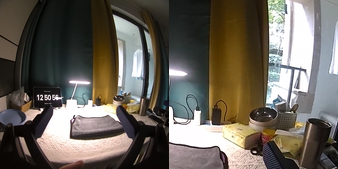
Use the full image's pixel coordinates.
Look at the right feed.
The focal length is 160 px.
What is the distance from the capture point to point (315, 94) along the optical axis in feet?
8.052

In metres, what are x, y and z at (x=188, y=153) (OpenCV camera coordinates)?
(-0.194, 0.215, 0.431)

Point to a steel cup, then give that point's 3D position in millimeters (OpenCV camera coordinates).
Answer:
(314,143), at (198, 171, 448)

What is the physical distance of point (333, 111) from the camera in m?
2.469

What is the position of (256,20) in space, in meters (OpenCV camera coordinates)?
(0.025, -0.282, 0.678)

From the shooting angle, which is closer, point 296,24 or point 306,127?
point 306,127

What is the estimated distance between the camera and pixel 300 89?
8.501 feet

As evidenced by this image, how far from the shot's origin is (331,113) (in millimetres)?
2463

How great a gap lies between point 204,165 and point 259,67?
0.476 meters

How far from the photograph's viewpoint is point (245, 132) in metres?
0.578

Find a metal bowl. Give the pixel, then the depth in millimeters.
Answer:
(262, 117), 689 millimeters

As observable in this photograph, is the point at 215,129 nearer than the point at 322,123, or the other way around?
the point at 322,123

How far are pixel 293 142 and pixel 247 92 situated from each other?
30.8 centimetres

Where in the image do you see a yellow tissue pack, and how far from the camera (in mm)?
[240, 135], 558 mm

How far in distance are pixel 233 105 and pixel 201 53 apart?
27.8 cm

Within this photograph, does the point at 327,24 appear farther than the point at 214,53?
Yes

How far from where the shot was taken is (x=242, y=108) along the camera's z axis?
2.404 ft

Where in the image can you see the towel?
[188,163]

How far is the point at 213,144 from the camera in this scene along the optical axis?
0.546m

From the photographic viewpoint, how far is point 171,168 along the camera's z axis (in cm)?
33.3

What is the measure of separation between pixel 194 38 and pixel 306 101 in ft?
7.098
